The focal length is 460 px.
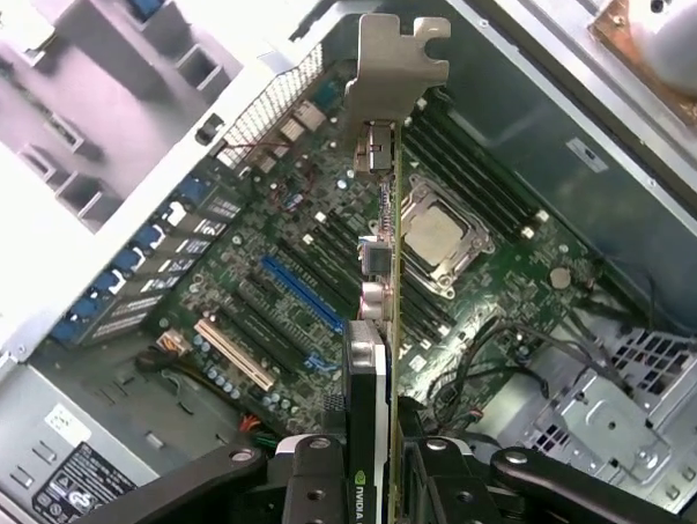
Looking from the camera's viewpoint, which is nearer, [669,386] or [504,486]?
[504,486]

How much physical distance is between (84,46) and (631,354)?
51.1cm

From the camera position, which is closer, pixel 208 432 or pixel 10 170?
pixel 208 432

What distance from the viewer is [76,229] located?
42.7 cm

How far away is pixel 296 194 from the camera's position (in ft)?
1.333

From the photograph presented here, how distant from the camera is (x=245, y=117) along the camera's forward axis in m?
0.314

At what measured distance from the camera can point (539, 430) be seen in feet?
1.416

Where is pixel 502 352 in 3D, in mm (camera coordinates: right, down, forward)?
(141, 83, 416)

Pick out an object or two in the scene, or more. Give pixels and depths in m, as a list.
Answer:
- gpu [383,333]: 0.147 m
- CPU socket [431,235]: 0.409 m

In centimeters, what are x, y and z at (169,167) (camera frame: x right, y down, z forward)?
(-10.3, -5.4, 26.1)

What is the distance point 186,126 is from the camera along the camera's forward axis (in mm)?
427

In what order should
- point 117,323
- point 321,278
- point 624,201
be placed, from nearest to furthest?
point 624,201, point 117,323, point 321,278

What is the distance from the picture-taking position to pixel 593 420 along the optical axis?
0.339 metres

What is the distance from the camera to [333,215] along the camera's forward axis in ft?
1.321

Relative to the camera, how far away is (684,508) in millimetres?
343

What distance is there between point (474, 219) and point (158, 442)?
309mm

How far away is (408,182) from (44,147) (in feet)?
1.105

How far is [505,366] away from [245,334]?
23.8cm
